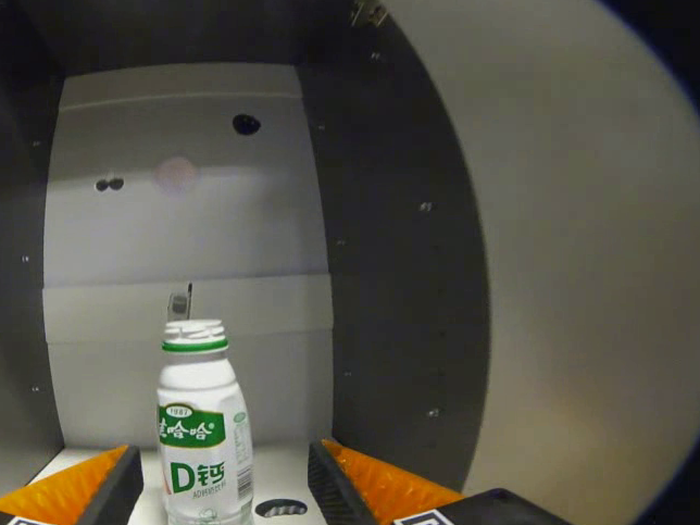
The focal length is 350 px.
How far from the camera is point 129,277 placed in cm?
31.6

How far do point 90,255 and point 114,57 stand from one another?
32.3 centimetres

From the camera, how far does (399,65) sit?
22.0 cm

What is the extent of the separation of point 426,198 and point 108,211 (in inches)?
13.01

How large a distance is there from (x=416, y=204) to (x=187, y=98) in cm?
35.1

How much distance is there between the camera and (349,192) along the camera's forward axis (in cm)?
34.8

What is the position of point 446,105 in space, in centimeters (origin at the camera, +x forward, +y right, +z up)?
(18.5, 6.6, 10.2)

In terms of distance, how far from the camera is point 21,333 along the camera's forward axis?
216mm

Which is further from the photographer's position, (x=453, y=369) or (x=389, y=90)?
(x=389, y=90)

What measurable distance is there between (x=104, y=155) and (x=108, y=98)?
0.363 feet

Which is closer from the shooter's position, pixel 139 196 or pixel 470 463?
pixel 470 463

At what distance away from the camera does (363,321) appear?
32.9cm

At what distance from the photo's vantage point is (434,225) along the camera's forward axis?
0.224 m

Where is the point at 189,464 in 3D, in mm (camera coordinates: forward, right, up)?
(147, -78, -128)

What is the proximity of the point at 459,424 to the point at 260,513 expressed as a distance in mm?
185

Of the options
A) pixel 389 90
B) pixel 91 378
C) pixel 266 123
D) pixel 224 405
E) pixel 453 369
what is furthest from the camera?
pixel 266 123

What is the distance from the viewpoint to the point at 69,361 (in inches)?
10.77

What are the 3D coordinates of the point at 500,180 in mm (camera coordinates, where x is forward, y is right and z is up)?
(157, 78, 44)

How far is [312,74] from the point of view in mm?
398

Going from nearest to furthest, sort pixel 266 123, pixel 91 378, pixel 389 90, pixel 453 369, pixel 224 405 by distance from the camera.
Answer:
pixel 224 405 → pixel 453 369 → pixel 389 90 → pixel 91 378 → pixel 266 123

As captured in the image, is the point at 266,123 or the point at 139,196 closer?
the point at 139,196

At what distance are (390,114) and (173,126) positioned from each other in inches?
11.04

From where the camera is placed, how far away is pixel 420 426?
0.745 feet
